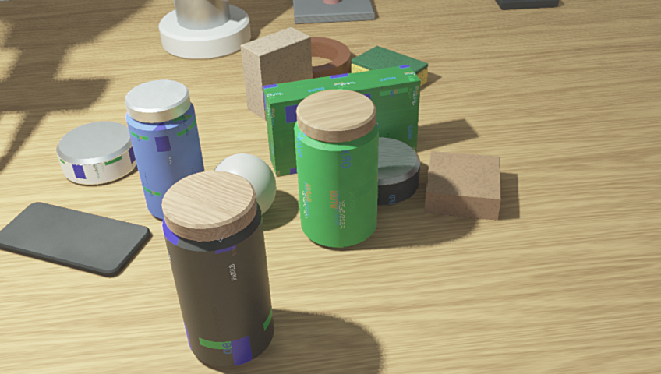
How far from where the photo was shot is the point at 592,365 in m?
0.541

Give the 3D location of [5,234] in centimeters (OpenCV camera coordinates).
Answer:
(-32.1, 4.6, 67.4)

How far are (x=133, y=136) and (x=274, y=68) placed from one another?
0.234 meters

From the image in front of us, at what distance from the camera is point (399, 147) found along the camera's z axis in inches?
28.78

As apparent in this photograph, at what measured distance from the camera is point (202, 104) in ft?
2.901

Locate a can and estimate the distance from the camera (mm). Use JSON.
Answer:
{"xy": [97, 153], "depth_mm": 737}

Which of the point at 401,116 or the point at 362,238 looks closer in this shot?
the point at 362,238

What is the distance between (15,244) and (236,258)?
30.1cm

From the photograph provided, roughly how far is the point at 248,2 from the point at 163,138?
1.928 ft

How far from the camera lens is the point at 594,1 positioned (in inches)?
44.17

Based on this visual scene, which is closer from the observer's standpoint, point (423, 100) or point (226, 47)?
point (423, 100)

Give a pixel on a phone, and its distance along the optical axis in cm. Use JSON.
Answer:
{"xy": [73, 238], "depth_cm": 66.6}

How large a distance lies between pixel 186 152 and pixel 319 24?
494mm

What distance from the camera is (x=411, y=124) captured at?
758 millimetres

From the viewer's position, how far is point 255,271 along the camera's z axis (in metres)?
0.501

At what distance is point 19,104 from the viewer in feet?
2.938

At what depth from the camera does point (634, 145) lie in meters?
0.786

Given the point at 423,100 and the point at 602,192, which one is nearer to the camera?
the point at 602,192

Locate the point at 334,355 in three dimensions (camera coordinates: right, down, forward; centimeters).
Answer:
(0.3, 13.7, 55.5)
